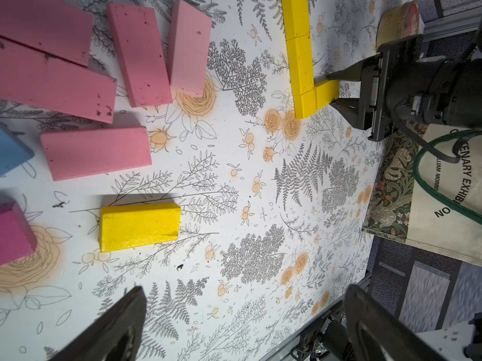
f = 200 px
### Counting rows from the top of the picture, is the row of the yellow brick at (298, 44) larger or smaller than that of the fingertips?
smaller

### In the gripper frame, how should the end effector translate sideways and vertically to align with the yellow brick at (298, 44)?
right: 6.7 centimetres and up: 11.3 centimetres

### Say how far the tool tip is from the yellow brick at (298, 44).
25.6 centimetres

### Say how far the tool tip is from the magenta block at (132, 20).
17.3 centimetres

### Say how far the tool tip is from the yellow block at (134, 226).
11.2 centimetres

